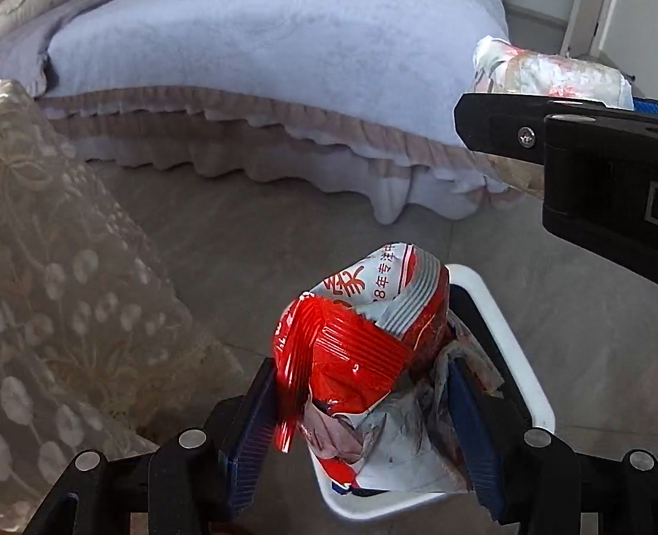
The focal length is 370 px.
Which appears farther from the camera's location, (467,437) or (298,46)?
(298,46)

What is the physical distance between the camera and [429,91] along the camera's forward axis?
0.53 metres

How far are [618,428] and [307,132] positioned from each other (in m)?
0.82

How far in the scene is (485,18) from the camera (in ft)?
1.61

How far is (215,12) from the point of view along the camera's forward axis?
58.0 centimetres

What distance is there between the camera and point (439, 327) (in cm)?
10.5

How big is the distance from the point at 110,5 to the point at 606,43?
10.169 ft

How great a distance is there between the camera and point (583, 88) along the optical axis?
75 millimetres

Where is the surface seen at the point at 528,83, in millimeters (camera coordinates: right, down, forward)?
(54, -52, 83)

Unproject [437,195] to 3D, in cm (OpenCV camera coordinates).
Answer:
(21.8, -14.7, 72.3)

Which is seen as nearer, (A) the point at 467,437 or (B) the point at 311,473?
(A) the point at 467,437

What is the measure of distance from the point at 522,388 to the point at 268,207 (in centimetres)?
70.2

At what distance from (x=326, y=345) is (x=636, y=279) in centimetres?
97.9

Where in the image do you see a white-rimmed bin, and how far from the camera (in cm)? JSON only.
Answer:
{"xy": [517, 358], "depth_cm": 29.9}

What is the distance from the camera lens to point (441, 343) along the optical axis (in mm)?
110

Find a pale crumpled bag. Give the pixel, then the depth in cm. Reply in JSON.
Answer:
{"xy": [548, 74], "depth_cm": 8.0}

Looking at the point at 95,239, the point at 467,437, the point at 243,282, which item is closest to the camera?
the point at 467,437

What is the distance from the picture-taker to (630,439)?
468mm

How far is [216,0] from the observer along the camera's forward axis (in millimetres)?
583
